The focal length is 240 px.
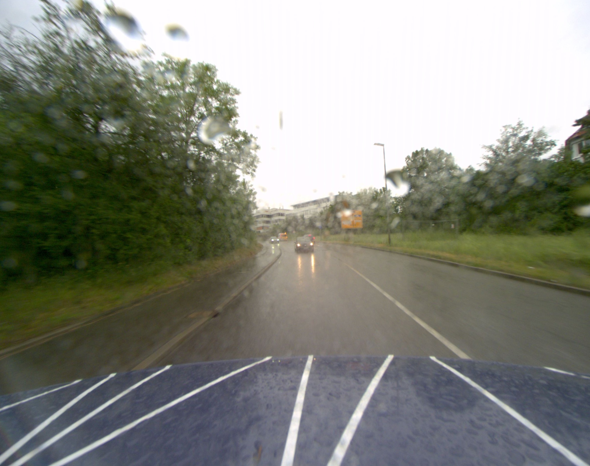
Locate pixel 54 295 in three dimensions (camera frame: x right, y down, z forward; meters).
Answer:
(-6.47, 1.70, 6.91)

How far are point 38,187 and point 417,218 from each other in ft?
136

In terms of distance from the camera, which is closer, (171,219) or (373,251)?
(171,219)

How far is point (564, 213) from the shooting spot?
1680cm

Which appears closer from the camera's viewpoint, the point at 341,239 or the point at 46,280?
the point at 46,280

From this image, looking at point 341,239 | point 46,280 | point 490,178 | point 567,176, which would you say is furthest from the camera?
point 341,239

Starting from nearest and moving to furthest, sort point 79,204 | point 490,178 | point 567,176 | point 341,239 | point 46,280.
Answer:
point 79,204
point 46,280
point 567,176
point 490,178
point 341,239

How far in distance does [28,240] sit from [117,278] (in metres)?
3.13

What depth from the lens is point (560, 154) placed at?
21.4m

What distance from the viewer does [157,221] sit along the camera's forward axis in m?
8.87

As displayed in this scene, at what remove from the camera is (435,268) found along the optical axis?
9.18m

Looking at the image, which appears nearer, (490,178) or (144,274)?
(144,274)

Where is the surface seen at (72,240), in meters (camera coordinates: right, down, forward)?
(-6.94, 0.24, 8.01)

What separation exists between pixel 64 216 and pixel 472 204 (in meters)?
33.1

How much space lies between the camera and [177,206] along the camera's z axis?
10.4m

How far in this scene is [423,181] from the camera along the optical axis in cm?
3668

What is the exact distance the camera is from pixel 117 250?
829 centimetres

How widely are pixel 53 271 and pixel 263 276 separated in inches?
264

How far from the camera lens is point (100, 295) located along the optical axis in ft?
23.8

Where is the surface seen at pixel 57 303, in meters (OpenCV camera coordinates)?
(-5.60, 1.69, 6.06)

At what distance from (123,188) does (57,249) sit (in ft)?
8.40

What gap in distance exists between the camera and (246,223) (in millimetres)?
24856

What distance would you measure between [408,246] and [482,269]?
8.29m
